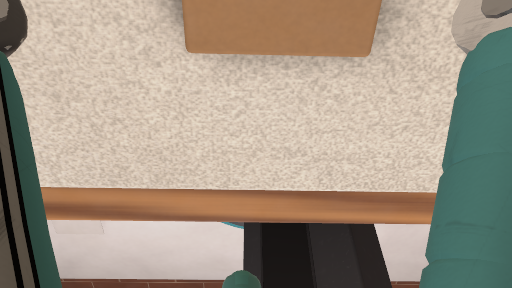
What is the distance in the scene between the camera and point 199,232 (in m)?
1.630

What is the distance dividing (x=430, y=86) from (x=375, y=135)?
2.66 inches

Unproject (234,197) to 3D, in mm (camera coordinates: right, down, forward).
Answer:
(-24, 59, 472)

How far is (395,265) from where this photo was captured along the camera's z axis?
1778 millimetres

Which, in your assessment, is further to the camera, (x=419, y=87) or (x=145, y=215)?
(x=145, y=215)

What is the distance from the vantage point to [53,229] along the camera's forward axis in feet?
5.282

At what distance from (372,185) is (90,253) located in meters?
1.525

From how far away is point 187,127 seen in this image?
0.405 meters

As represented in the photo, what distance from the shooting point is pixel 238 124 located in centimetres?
40.4

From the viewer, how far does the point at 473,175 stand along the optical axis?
0.049 metres

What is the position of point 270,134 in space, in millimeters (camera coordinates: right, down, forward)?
(14, -9, 412)

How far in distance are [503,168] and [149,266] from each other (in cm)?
184.9

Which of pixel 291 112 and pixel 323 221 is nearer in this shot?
pixel 291 112

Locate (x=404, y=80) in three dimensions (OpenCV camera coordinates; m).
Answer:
(0.130, -0.056, 0.375)

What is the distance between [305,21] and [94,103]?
206 mm

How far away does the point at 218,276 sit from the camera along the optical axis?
5.952 ft

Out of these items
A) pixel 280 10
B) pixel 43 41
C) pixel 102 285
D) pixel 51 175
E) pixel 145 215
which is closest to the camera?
pixel 280 10

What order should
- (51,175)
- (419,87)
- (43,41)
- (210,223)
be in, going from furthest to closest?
(210,223) → (51,175) → (419,87) → (43,41)

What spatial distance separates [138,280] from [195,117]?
162.6cm

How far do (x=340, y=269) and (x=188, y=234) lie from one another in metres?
0.960

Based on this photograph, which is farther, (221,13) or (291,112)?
(291,112)

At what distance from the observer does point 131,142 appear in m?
0.416

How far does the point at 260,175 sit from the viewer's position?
0.446 meters
